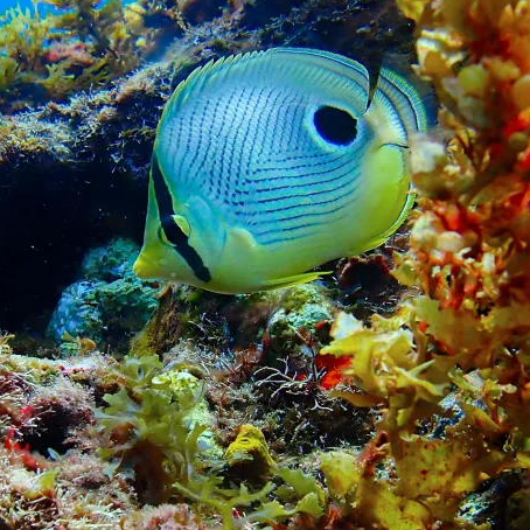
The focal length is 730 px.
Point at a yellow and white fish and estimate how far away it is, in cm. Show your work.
Pixel: (277, 169)
Opposite edges: (134, 263), (417, 90)
Size in pixels = sqrt((417 - 134)^2 + (263 - 90)^2) = 332 px
Real size: about 9.5 cm
Depth = focal length * real size / size in pixels = 730 * 9.5 / 332 = 20.9 cm
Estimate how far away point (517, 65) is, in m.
0.155
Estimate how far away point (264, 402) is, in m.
0.306
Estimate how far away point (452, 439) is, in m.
0.192
